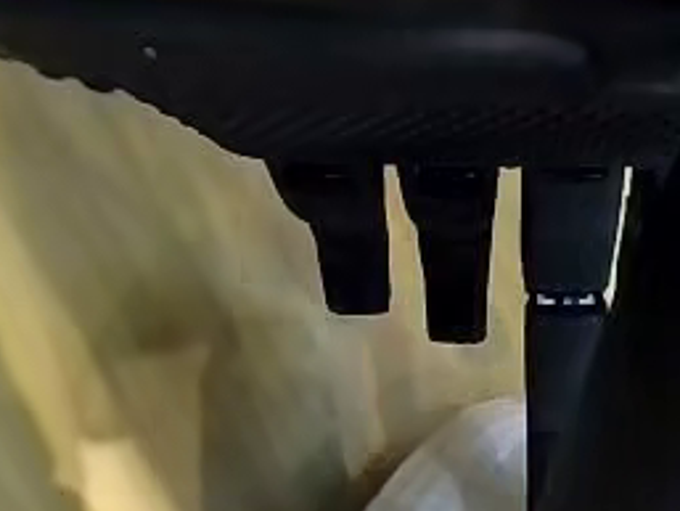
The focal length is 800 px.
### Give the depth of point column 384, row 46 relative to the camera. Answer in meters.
0.062 metres

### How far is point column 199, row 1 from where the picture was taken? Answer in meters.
0.062 metres

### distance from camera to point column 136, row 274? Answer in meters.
0.185 metres

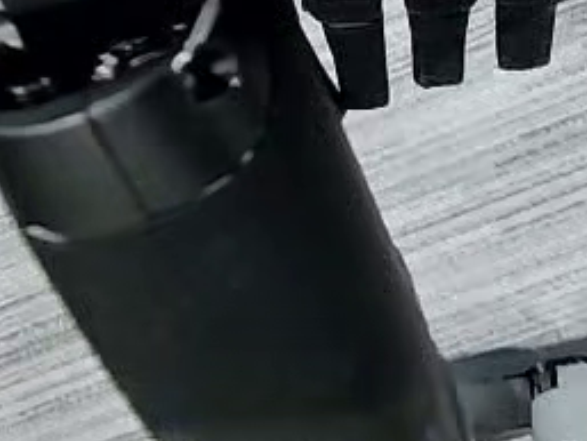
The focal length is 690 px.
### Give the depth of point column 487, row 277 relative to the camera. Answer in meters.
0.619 metres

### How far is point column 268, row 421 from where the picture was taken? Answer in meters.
0.090 metres

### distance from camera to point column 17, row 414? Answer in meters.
0.740 metres

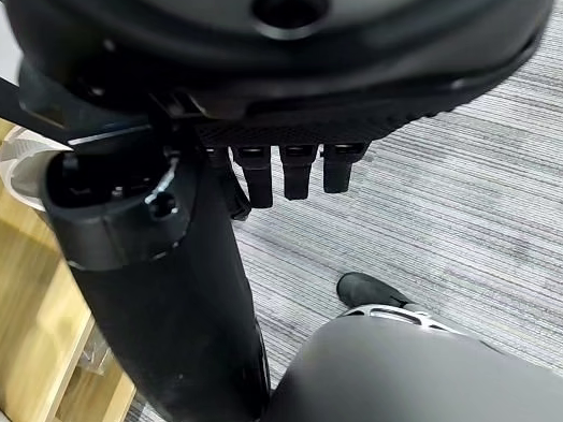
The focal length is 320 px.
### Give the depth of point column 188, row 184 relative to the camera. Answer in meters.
0.061 metres

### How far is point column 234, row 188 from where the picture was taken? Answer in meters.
0.118 metres

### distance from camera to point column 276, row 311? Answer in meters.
0.614 metres

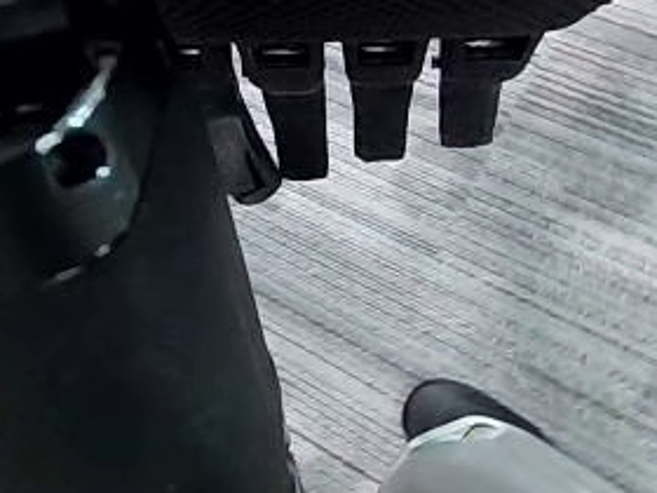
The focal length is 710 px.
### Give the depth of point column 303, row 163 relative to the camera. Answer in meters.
0.155 metres

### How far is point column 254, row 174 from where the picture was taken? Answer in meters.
0.142 metres

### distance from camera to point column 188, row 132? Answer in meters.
0.069 metres

